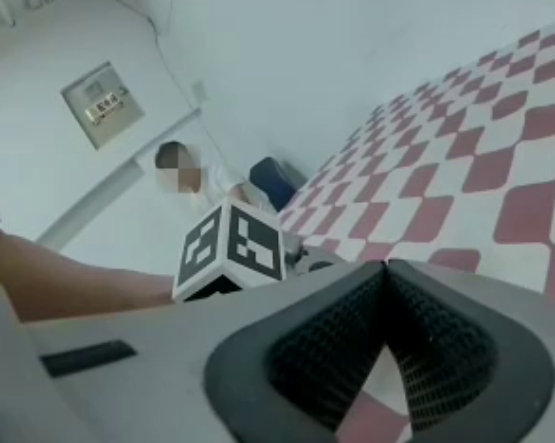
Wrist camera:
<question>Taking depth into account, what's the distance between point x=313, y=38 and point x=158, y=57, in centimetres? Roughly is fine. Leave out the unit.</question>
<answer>178</answer>
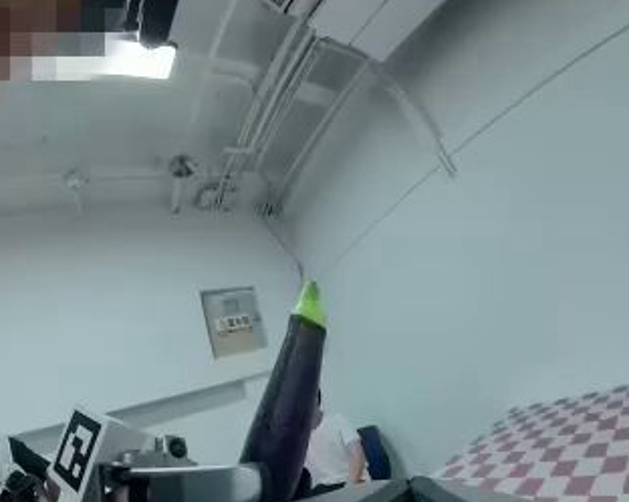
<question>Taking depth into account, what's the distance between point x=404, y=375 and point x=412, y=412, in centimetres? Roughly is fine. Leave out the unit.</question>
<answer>26</answer>
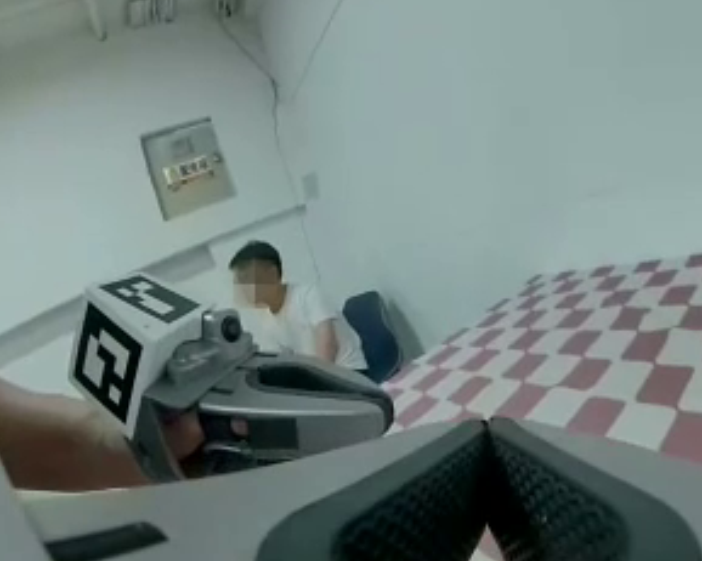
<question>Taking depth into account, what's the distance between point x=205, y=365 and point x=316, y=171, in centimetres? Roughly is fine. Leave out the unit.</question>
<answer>220</answer>
